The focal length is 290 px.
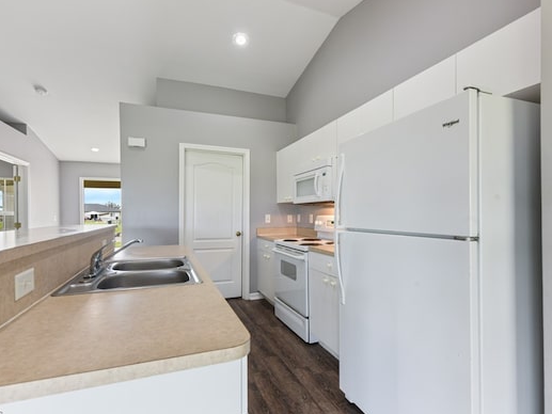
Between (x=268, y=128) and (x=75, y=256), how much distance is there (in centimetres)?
304

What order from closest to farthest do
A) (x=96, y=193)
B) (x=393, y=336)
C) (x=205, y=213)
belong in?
(x=393, y=336)
(x=205, y=213)
(x=96, y=193)

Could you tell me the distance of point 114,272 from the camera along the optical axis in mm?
1525

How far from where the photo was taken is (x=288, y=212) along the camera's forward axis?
410cm

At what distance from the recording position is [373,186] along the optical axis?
158cm

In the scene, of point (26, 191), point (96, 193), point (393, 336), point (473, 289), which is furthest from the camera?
point (96, 193)

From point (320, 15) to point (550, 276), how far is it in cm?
315

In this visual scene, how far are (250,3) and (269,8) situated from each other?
8.1 inches

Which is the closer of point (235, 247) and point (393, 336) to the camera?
point (393, 336)

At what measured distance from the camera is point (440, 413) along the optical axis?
4.06 feet

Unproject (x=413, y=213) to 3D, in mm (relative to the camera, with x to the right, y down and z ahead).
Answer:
(622, 30, 1329)

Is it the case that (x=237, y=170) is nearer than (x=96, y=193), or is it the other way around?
(x=237, y=170)

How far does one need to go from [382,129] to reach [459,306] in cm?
88

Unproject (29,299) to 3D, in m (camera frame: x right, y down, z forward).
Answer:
(-0.82, 0.31, 0.95)

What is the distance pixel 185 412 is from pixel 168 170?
3116 millimetres

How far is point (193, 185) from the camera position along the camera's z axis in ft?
12.1

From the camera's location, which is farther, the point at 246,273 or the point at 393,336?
the point at 246,273

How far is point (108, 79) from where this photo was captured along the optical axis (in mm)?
3768

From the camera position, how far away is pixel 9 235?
1244 mm

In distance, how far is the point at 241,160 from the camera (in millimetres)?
3925

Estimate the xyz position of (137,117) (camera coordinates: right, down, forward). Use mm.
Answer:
(-1620, -1040, 3315)

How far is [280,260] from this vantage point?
311cm

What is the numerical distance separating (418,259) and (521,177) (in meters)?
0.52
